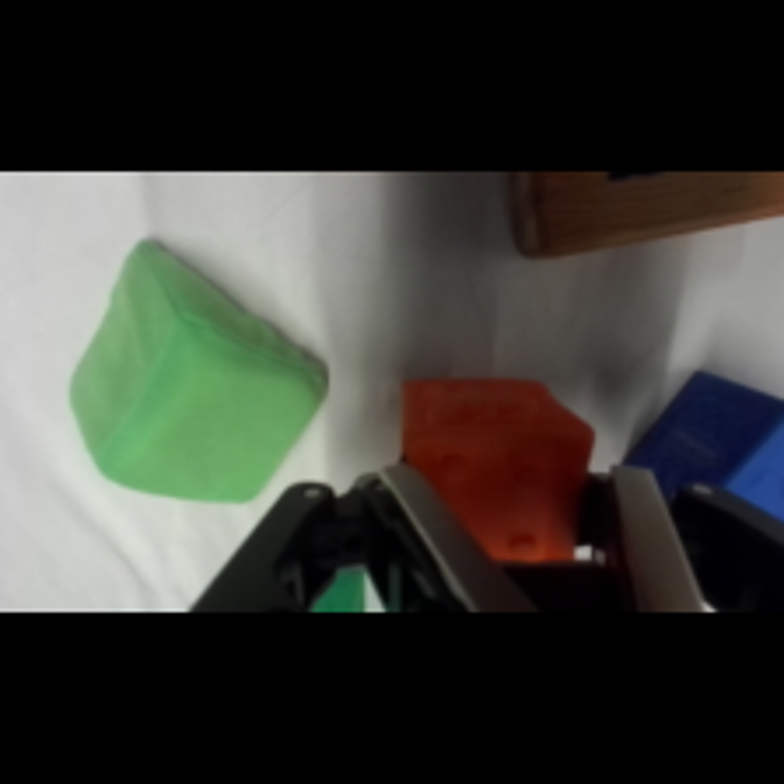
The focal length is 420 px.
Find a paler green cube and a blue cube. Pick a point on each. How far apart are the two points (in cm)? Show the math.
Paler green cube: pixel (176, 393), depth: about 15.2 cm
Blue cube: pixel (715, 432), depth: about 16.0 cm
Difference in the image plane: about 20.0 cm
Depth difference = 16.0 - 15.2 = 0.8 cm
Distance = sqrt(difference in the image plane^2 + depth difference^2) = sqrt(20.0^2 + 0.8^2) = 20.0 cm
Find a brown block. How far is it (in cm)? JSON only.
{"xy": [558, 215], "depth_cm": 13.8}
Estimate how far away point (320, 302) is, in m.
0.186
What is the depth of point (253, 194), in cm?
17.5
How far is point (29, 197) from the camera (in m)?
0.180
